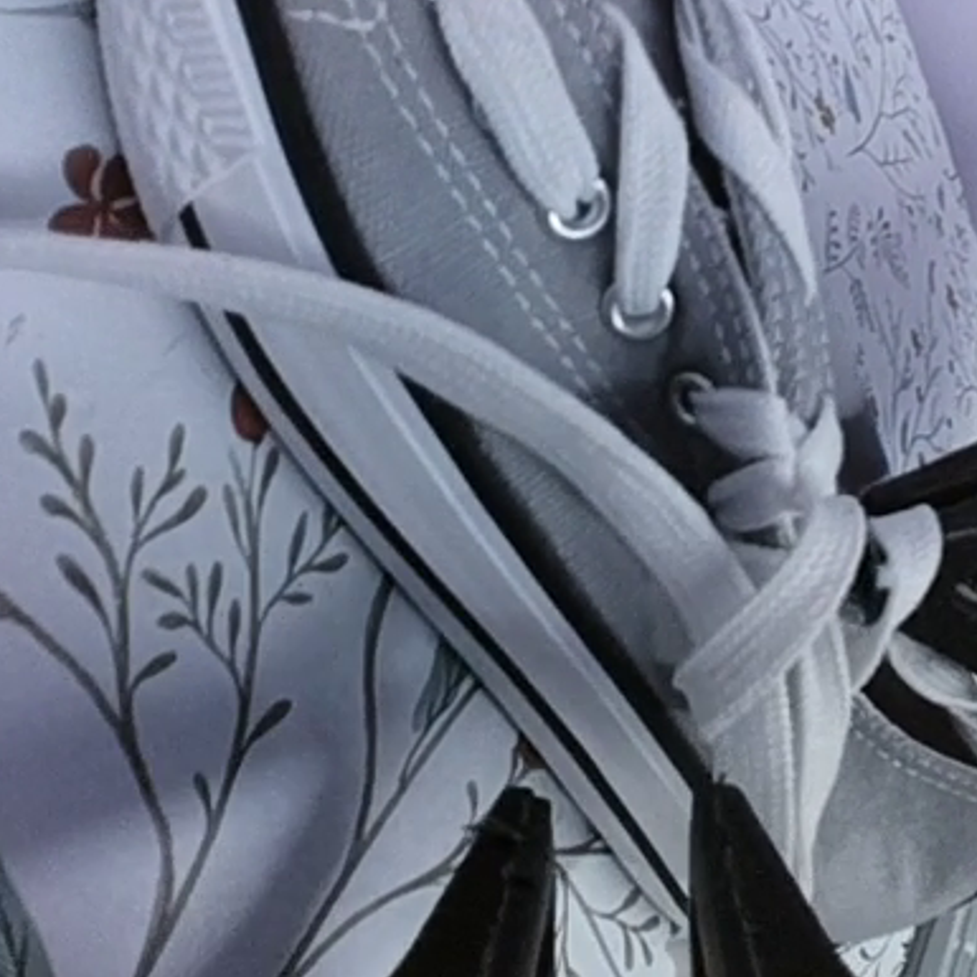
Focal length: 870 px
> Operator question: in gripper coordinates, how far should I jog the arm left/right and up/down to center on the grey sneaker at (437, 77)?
left: 2.0cm / up: 7.9cm
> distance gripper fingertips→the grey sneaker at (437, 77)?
8.7cm
